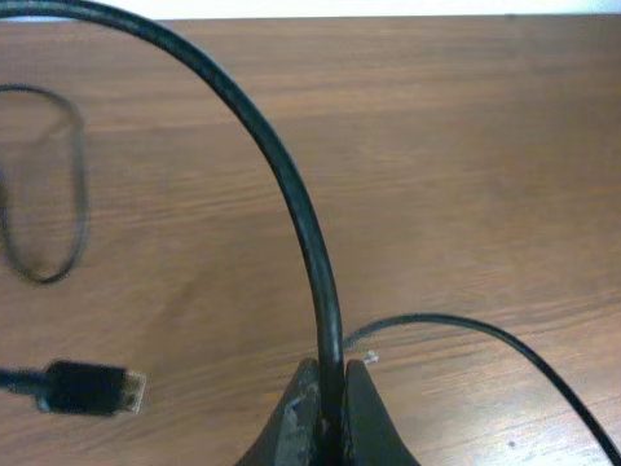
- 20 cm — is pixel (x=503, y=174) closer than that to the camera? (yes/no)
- No.
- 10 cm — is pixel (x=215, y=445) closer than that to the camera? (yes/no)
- No.
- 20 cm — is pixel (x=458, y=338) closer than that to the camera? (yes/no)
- No.
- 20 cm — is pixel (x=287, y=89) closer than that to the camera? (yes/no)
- No.
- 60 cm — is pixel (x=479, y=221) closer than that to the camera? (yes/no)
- Yes.
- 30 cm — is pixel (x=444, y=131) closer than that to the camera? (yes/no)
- No.
